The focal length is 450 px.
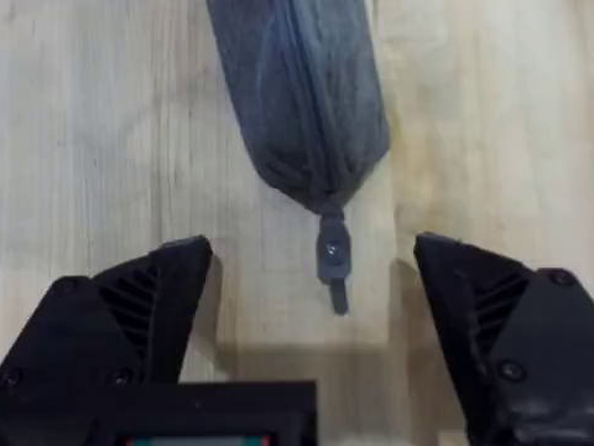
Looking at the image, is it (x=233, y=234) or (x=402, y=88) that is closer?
(x=233, y=234)

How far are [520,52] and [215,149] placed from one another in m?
0.203

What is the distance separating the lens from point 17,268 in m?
0.238

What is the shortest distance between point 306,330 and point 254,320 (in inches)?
1.14

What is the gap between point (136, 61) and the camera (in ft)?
0.846

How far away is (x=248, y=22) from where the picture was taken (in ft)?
0.670

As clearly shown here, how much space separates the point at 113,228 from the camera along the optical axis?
0.245 m

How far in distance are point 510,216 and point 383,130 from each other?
101 mm

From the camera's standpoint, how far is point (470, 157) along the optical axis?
0.272 metres

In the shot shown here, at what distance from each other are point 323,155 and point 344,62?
1.54 inches

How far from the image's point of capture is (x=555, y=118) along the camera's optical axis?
28.1 centimetres

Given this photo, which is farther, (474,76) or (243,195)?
(474,76)

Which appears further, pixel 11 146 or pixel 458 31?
pixel 458 31

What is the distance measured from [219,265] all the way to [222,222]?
2.4cm

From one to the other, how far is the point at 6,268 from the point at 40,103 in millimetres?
90

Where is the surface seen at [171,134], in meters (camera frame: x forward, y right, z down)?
(0.255, -0.070, -0.050)

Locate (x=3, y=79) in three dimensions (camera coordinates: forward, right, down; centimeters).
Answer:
(24.9, -16.0, -7.8)

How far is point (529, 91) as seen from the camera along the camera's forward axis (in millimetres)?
282

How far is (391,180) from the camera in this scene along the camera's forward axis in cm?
26.5

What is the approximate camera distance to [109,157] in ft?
0.819

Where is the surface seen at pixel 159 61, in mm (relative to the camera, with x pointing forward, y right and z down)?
(259, -79, -92)
